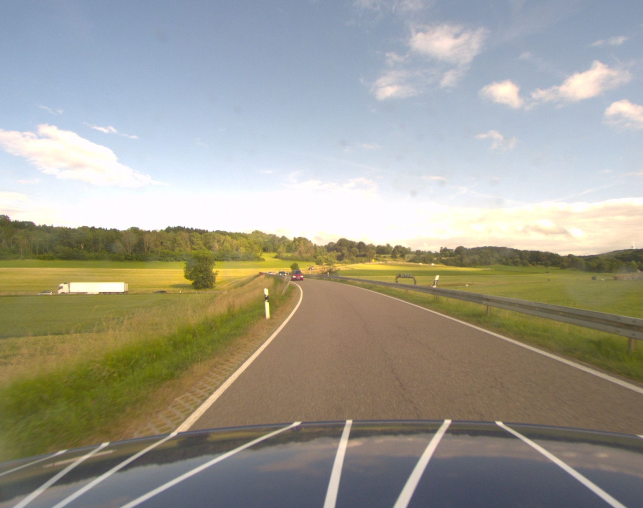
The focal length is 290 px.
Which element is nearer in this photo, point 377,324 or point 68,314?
point 377,324

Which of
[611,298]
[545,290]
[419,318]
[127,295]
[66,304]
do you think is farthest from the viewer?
[127,295]

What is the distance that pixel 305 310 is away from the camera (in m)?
12.9

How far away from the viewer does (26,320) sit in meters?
37.7

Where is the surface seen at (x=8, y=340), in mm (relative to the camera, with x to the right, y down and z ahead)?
(-28181, 7976, 29084)

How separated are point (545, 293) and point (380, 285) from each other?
66.6m

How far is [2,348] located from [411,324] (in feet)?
105

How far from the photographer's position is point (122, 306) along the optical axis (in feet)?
190

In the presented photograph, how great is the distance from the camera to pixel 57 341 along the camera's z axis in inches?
1052

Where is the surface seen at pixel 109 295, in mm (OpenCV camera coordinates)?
(-55965, 11236, 83714)

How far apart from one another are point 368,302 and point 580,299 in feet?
190

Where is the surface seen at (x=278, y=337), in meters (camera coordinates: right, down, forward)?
(-1.09, 2.22, 7.72)

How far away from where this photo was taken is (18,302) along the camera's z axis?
64.6m

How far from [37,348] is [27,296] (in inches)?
2899

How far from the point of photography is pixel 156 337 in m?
6.79

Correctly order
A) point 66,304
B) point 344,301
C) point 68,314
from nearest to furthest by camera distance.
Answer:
point 344,301 → point 68,314 → point 66,304

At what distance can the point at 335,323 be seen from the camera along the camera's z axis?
9.22 m

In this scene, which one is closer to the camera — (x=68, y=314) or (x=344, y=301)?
(x=344, y=301)

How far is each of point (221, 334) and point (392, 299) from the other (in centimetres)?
951

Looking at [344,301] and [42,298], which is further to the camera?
[42,298]

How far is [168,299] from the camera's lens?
70.1 m

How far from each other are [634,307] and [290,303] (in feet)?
178

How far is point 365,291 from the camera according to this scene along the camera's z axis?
21558mm
